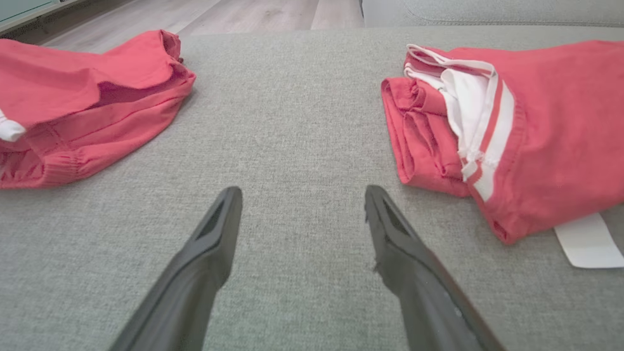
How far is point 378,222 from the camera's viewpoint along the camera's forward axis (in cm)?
9.1

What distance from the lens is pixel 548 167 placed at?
0.14 m

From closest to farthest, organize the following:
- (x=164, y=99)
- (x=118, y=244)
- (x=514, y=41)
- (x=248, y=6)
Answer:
(x=118, y=244) < (x=164, y=99) < (x=514, y=41) < (x=248, y=6)

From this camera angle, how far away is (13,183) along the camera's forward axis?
0.18 metres

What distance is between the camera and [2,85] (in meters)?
0.19

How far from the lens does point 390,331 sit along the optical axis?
0.13 metres

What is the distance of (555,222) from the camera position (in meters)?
0.14

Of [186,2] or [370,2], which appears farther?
[186,2]

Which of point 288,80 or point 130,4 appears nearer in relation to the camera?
point 288,80

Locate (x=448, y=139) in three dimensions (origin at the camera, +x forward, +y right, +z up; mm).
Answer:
(170, 74, 19)

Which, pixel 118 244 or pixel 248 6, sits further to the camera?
pixel 248 6

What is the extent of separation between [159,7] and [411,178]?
8.251 ft

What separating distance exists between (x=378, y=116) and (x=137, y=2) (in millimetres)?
2739

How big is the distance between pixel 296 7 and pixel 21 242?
2.07 m

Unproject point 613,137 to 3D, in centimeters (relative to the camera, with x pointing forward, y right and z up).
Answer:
(15.1, 14.8, 1.9)

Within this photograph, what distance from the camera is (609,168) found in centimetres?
14.2

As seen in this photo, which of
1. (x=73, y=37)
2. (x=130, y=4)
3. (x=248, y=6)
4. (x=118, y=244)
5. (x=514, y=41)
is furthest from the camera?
(x=130, y=4)

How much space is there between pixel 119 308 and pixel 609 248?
22.6 cm

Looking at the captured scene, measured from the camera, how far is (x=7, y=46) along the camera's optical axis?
0.664ft

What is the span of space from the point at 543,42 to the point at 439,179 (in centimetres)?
25.2

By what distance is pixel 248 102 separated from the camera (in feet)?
0.80

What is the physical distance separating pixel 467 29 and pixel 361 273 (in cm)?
33.8

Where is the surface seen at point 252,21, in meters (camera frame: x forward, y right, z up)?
(1.718, -0.337, 0.869)
